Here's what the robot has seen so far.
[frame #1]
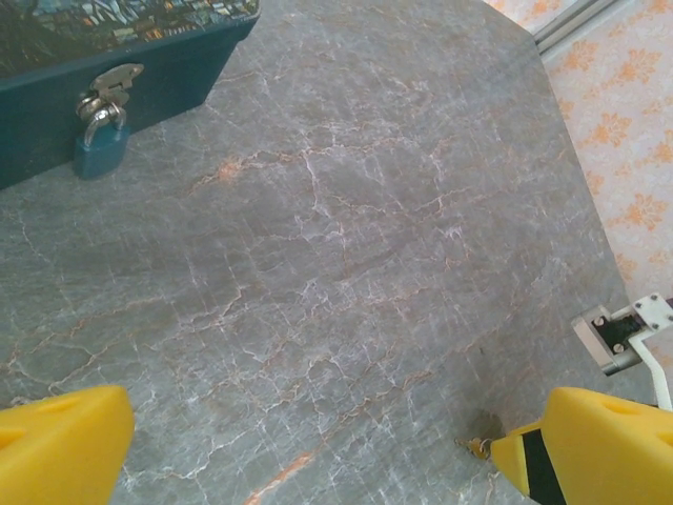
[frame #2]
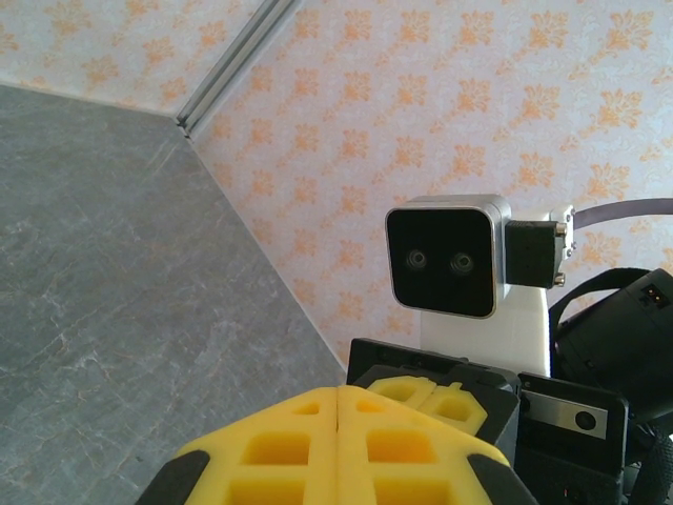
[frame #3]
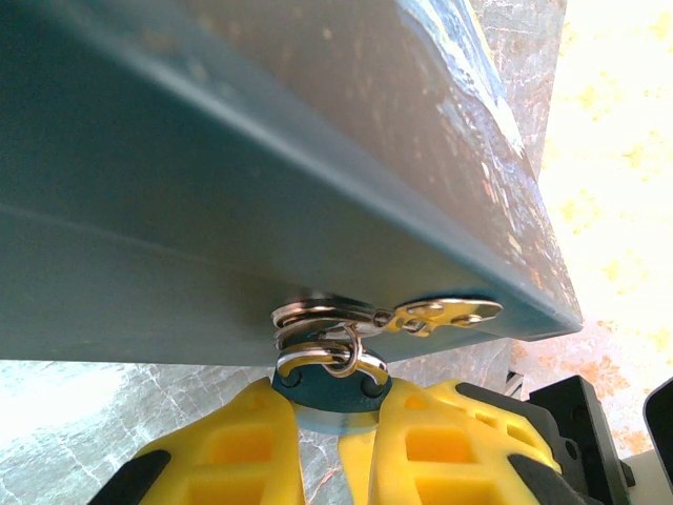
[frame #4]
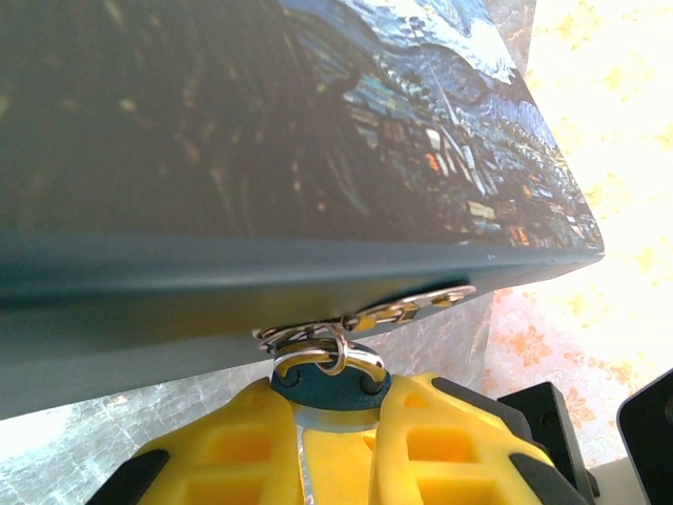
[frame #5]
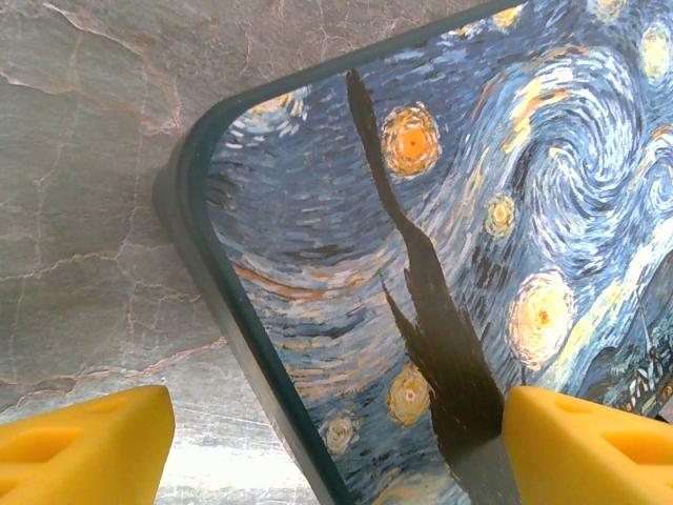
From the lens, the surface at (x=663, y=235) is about 11.5 cm away.
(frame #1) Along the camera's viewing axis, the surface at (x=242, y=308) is 22.5 cm out.
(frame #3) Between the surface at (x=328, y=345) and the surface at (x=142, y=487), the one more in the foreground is the surface at (x=142, y=487).
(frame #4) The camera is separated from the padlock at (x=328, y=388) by 8.4 cm.
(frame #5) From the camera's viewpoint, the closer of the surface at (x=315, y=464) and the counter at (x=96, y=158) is the surface at (x=315, y=464).
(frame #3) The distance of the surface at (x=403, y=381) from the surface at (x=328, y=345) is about 2.3 cm.
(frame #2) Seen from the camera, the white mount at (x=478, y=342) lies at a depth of 15.8 cm.
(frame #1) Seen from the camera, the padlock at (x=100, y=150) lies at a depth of 18.5 cm.
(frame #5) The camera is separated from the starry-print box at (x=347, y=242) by 6.8 cm.
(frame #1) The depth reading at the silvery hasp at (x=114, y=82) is 15.7 cm.
